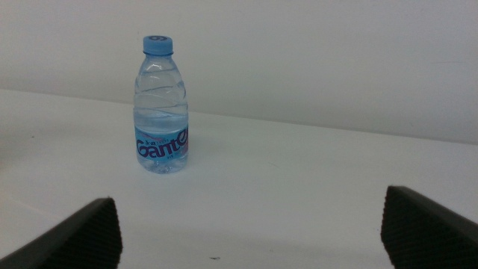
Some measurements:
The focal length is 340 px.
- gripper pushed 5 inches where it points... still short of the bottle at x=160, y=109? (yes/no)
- yes
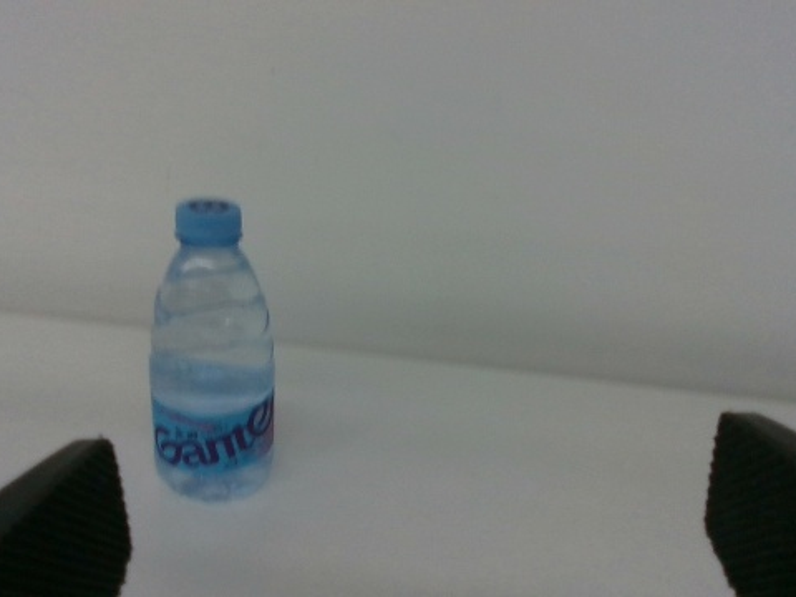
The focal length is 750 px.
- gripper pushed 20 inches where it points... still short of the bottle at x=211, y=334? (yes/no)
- no
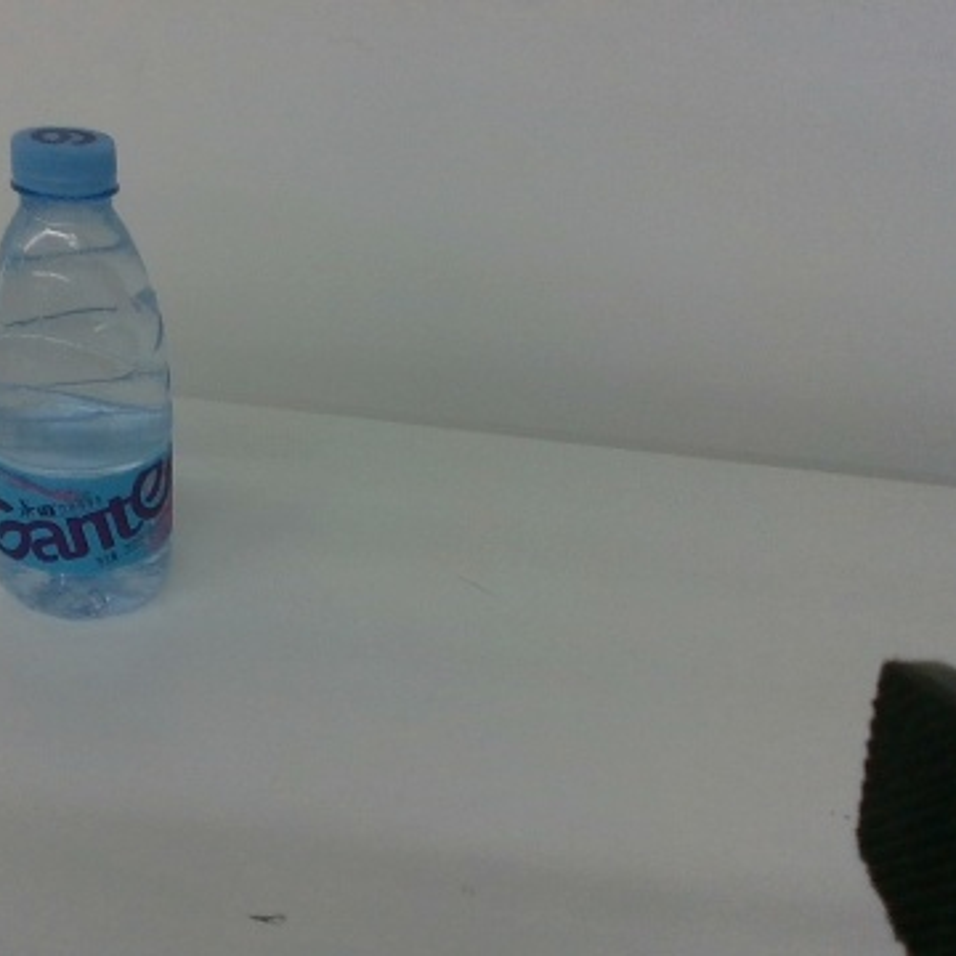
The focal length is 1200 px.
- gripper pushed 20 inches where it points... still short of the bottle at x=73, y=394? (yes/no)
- no
